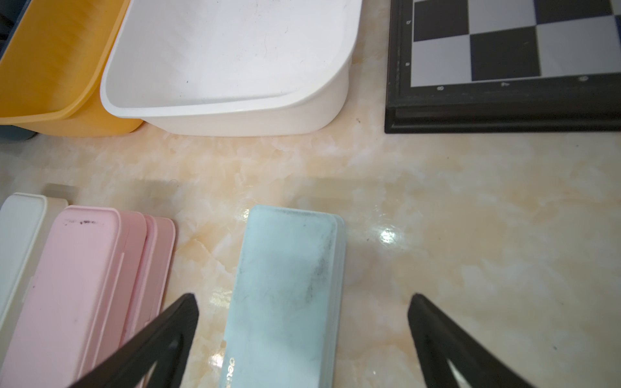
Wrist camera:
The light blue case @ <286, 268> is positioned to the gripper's left.
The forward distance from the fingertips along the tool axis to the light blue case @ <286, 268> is 4 centimetres.
